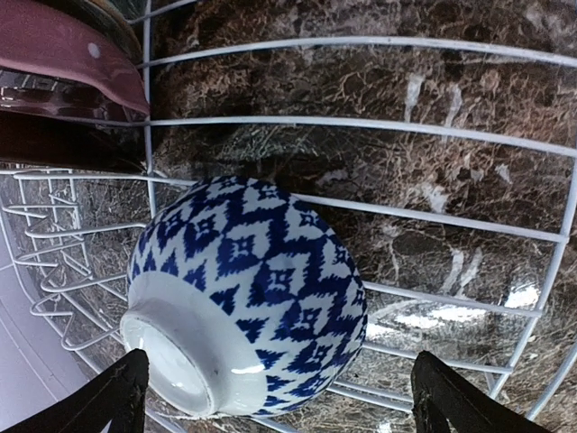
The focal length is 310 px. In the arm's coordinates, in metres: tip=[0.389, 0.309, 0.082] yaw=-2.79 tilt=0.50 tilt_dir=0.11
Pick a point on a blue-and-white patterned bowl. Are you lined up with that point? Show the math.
Blue-and-white patterned bowl: at (261, 289)
Going straight down, the gripper lands at: (281, 374)
Error right in the picture ≈ -0.009 m
Error up in the picture ≈ 0.030 m
Picture right, in the arm's axes = (cos(yaw), sin(yaw)) = (cos(-2.79), sin(-2.79)) = (-0.939, -0.344)
Picture up, in the arm's axes = (-sin(yaw), cos(yaw)) = (0.344, -0.939)
Move = error right × picture right + error up × picture up = -0.009 × (-0.939, -0.344) + 0.030 × (0.344, -0.939) = (0.019, -0.025) m
Target = tip + move = (0.389, 0.309) + (0.019, -0.025) = (0.408, 0.284) m
Distance to move = √(0.019² + (-0.025)²) = 0.031 m
Lined up (within 0.02 m)? 0.031 ≥ 0.02, so no
